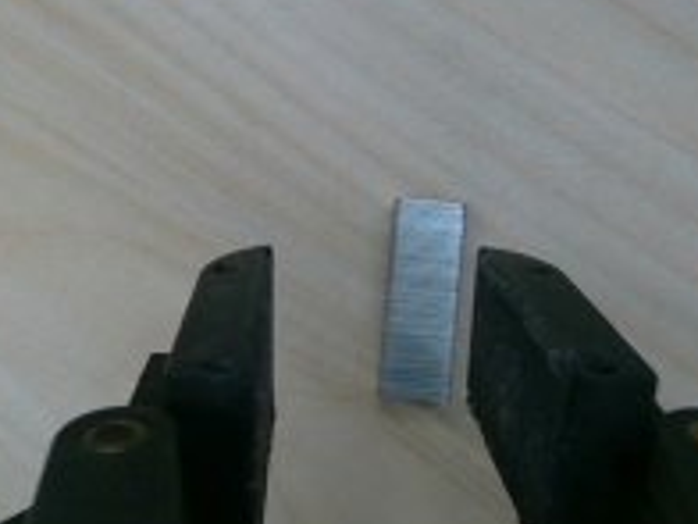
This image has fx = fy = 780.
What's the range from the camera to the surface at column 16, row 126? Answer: About 0.152 m.
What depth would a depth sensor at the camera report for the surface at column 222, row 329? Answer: About 0.081 m.
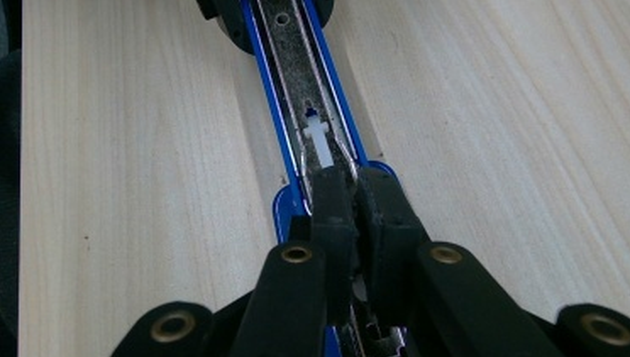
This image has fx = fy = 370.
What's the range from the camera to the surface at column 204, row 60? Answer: About 0.172 m.
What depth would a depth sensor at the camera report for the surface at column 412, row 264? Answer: About 0.073 m.
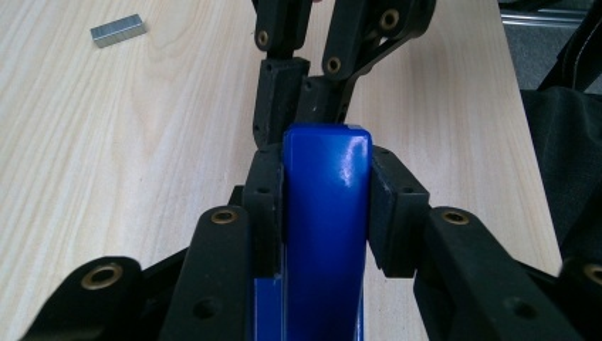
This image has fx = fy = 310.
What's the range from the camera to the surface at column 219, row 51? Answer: About 0.224 m.
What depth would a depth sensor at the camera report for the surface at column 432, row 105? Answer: About 0.205 m.
